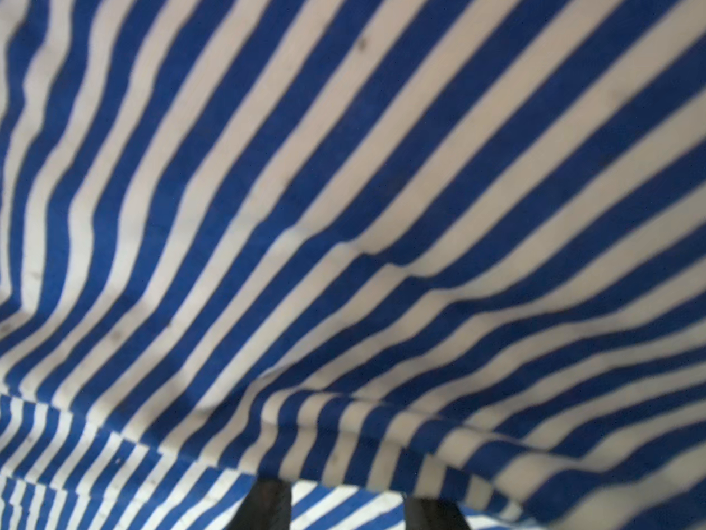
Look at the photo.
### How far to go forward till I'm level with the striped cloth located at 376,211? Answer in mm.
About 13 millimeters

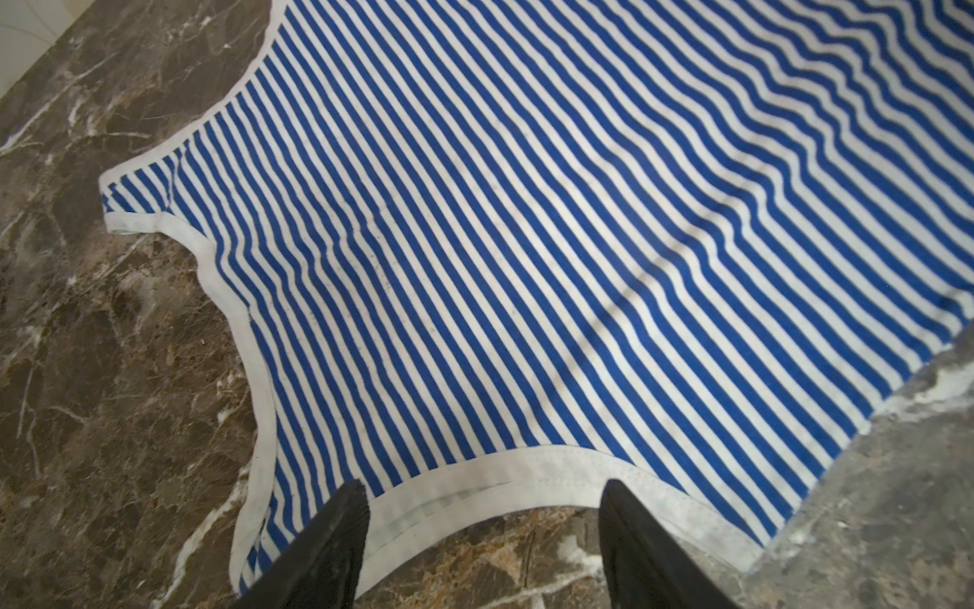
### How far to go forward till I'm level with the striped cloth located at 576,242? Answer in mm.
About 99 millimeters

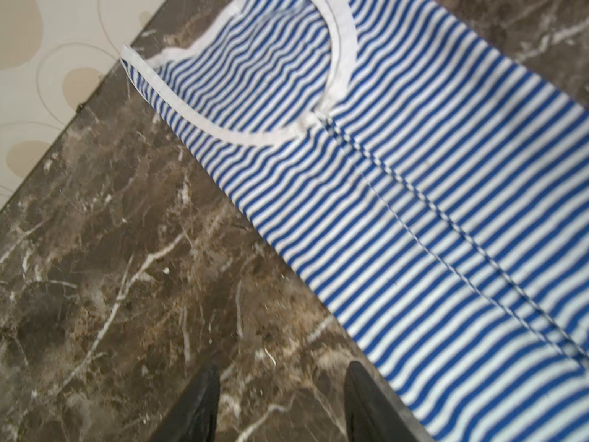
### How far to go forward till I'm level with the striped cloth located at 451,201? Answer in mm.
About 103 millimeters

